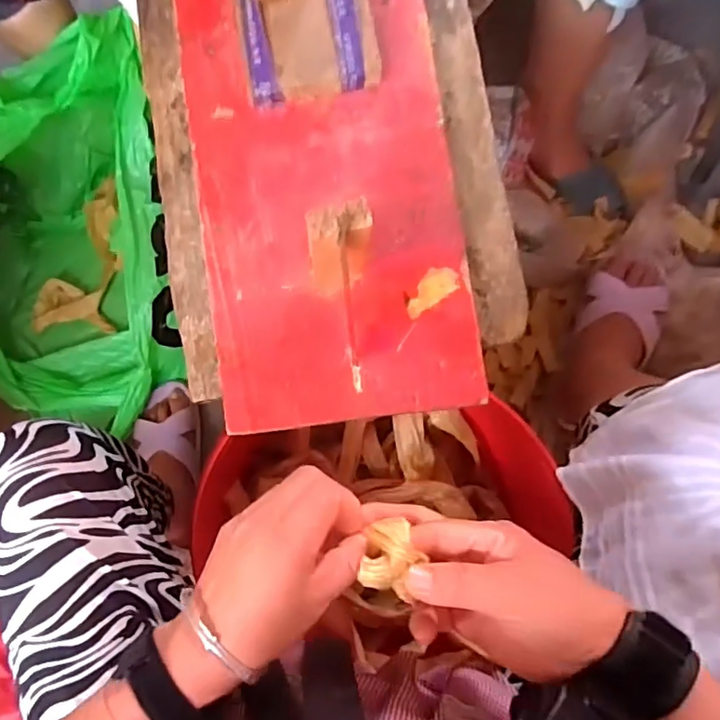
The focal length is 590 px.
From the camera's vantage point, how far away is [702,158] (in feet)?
2.982

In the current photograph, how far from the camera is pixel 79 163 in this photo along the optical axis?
31.78 inches

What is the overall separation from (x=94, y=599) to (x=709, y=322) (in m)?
0.747

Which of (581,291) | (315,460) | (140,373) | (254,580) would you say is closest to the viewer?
(254,580)

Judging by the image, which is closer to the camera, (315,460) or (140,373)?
(315,460)

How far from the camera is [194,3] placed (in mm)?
438

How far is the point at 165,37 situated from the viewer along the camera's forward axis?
17.36 inches

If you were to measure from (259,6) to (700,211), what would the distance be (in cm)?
70.3

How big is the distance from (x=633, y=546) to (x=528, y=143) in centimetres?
53.0

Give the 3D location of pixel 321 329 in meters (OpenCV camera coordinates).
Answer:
(-0.029, -0.017, 0.397)

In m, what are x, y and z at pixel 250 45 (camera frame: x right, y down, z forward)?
(-0.076, -0.202, 0.410)

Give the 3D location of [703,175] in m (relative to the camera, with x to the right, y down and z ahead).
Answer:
(0.432, -0.228, 0.906)

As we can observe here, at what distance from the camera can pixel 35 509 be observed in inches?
13.94

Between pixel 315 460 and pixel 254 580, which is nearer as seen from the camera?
pixel 254 580

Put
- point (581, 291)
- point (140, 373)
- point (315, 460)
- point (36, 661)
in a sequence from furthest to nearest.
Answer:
point (581, 291) → point (140, 373) → point (315, 460) → point (36, 661)

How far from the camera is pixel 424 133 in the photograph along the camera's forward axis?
16.67 inches

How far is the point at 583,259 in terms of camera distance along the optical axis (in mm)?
825

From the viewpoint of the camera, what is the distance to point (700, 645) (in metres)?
0.358

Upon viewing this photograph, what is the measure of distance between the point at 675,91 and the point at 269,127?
676 mm

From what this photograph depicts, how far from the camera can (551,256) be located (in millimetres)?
807

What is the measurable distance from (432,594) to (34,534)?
257 mm

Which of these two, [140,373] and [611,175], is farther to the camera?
[611,175]

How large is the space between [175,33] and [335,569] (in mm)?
389
